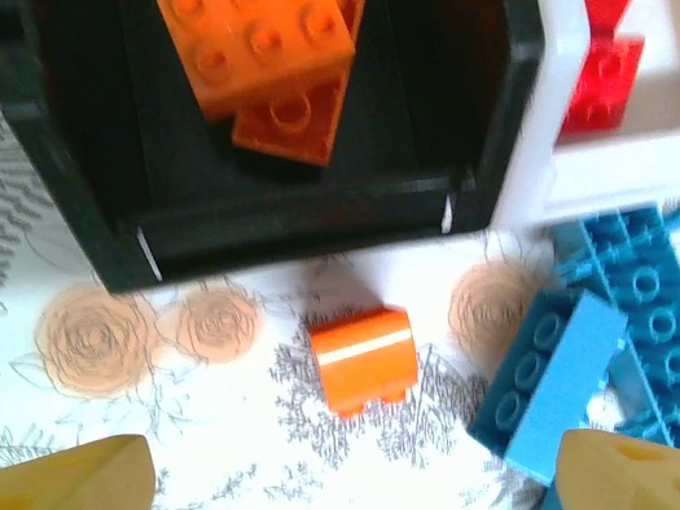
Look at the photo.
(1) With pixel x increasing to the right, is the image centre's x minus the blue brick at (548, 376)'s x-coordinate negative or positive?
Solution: Negative
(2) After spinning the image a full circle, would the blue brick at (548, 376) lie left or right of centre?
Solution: Right
